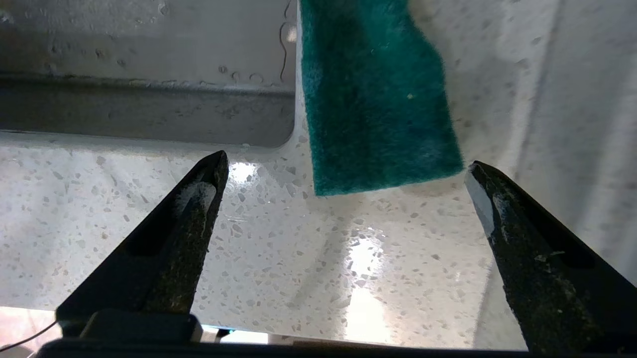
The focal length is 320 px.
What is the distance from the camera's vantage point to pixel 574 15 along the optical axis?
0.116m

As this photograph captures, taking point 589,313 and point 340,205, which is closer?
point 589,313

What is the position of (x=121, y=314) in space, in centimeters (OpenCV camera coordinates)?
(-3.8, 2.5, 6.1)

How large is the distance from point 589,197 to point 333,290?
109 millimetres

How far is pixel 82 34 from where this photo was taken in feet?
1.129

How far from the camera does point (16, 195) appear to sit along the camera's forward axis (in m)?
0.156

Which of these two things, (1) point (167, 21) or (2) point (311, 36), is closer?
(2) point (311, 36)

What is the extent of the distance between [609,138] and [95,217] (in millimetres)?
213

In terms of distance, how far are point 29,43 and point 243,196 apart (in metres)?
0.381

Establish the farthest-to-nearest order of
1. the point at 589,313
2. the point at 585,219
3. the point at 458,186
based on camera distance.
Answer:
the point at 458,186, the point at 585,219, the point at 589,313

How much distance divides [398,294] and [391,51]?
109mm

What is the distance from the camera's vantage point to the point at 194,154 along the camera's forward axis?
0.150 m

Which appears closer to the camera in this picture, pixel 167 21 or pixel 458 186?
pixel 458 186

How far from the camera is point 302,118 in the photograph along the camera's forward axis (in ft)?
0.470

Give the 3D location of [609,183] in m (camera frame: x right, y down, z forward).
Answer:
(0.092, 0.000, 0.101)

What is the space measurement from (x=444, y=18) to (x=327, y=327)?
5.91 inches

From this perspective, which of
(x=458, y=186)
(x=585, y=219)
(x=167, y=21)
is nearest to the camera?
(x=585, y=219)

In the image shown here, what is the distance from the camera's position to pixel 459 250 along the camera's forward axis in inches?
5.83

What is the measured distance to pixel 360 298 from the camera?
0.157m

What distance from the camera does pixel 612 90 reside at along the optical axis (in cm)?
10.3

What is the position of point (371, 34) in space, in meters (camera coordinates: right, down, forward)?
(0.019, -0.056, 0.120)

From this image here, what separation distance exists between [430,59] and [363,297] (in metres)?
0.110

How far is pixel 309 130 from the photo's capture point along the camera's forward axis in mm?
128
